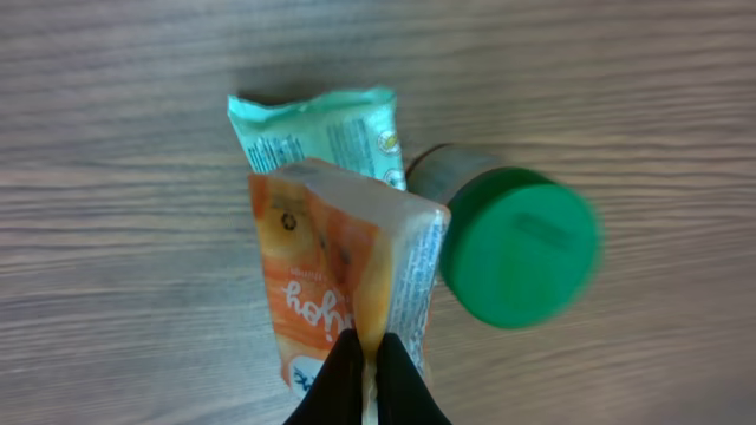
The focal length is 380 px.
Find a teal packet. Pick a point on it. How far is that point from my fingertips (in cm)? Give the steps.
Where the fingertips would meet: pixel (373, 351), depth: about 9.5 cm
Teal packet: pixel (334, 128), depth: about 17.3 cm
Ahead = object depth - fingertip depth = 17.3 - 9.5 = 7.8 cm
Right of the fingertips: about -1.8 cm
Down from the fingertips: about -7.2 cm
Total distance = sqrt(ahead^2 + right^2 + down^2) = sqrt(7.8^2 + (-1.8)^2 + (-7.2)^2) = 10.8 cm
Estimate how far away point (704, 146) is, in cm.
25.5
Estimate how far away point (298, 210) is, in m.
0.108
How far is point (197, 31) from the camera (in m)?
0.175
